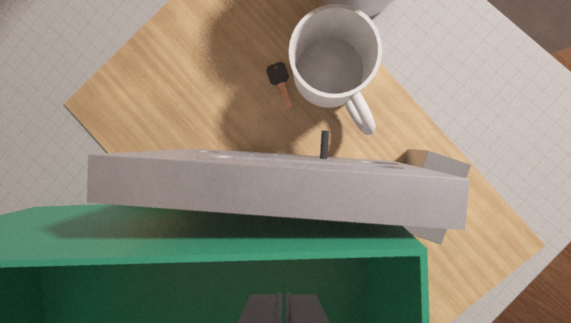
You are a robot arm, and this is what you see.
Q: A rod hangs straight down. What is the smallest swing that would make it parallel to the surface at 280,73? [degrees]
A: 90
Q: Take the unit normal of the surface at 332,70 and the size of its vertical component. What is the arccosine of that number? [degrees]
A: 0
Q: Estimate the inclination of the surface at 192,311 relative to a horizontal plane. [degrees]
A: 0
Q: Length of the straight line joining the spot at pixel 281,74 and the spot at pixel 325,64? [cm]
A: 4
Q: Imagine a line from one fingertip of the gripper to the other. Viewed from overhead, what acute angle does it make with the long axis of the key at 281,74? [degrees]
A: 71
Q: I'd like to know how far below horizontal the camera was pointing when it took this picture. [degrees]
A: 85
